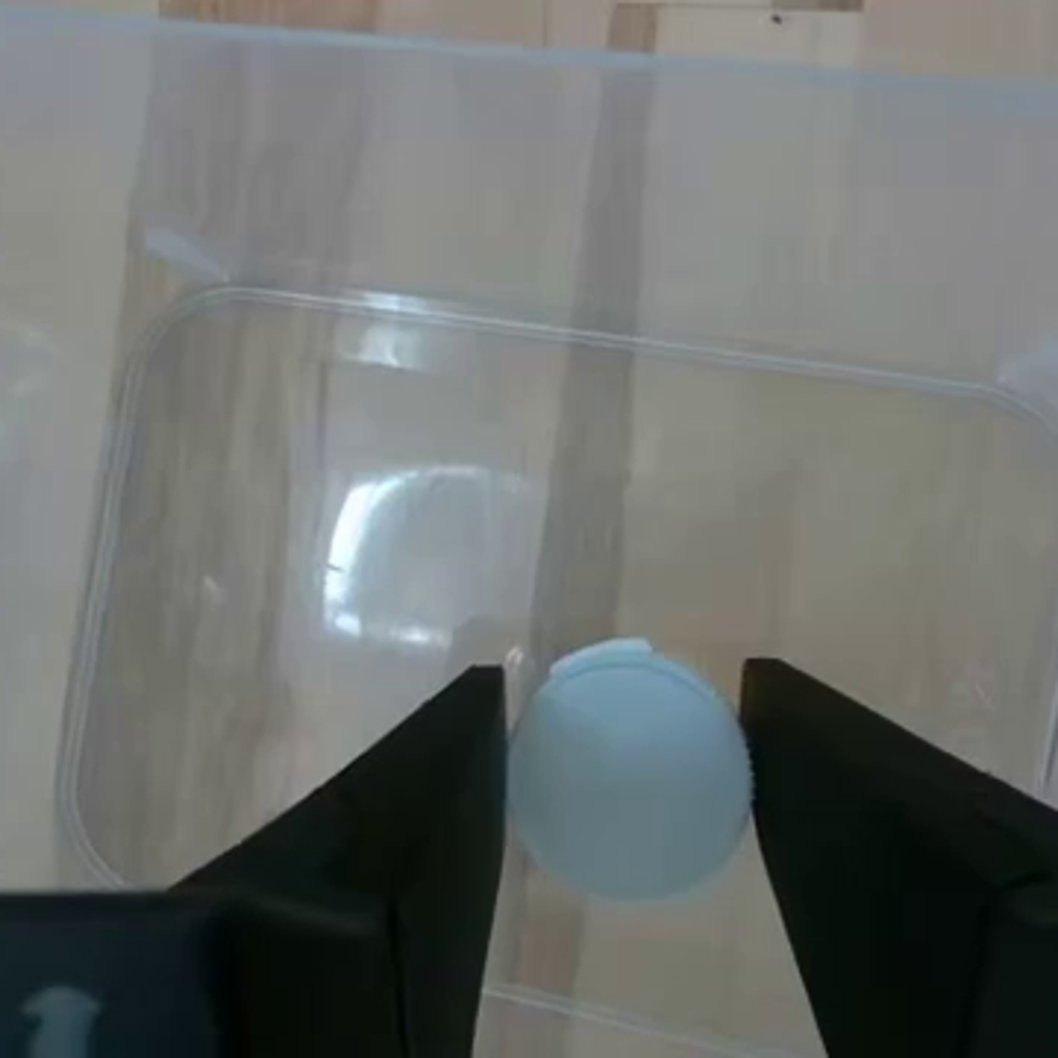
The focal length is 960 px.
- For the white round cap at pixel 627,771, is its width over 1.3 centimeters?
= yep
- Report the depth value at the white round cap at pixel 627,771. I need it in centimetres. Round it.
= 10
